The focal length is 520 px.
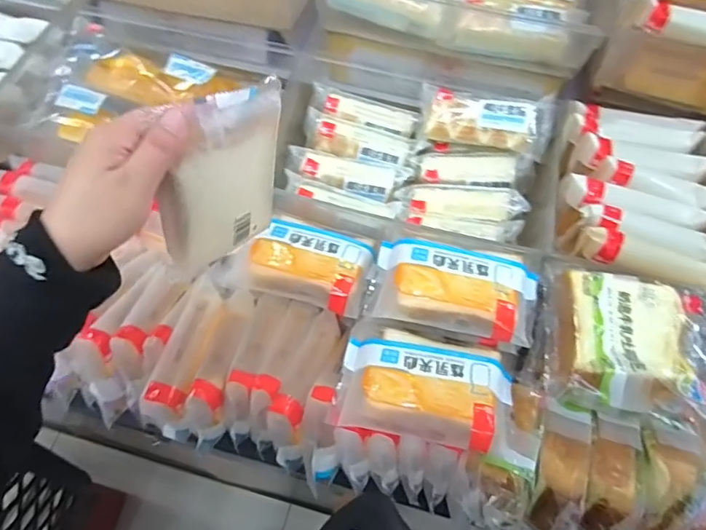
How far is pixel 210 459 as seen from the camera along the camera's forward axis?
3.739 ft

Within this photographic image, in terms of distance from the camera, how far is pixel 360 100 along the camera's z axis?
62.9 cm

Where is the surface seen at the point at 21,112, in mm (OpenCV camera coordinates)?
(-396, -182, 627)

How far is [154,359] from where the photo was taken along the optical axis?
0.45m

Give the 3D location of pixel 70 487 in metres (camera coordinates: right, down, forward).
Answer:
(-0.449, 0.354, 0.835)

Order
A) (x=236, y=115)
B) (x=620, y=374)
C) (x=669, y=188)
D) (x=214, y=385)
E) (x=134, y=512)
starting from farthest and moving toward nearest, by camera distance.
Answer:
(x=134, y=512), (x=669, y=188), (x=214, y=385), (x=620, y=374), (x=236, y=115)

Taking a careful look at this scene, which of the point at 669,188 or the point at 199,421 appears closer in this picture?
the point at 199,421

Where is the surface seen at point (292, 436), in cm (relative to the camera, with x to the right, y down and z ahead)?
(-5.1, 14.6, 44.6)

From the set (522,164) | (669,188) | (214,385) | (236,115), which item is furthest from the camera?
(522,164)

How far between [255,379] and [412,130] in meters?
0.35

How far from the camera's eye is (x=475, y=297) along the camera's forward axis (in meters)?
0.45

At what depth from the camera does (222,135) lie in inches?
13.50

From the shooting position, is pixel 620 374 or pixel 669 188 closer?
pixel 620 374

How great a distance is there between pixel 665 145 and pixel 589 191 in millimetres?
114

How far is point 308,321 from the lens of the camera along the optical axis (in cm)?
49.4

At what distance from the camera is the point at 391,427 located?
40.4cm

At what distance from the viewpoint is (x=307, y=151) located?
598 mm

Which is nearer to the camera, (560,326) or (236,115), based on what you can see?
(236,115)

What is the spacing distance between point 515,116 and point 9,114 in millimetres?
583

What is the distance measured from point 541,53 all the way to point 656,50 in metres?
0.11

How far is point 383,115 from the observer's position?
0.63 metres

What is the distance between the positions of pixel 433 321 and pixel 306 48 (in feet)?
1.39

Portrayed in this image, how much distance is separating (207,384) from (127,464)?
108.8cm
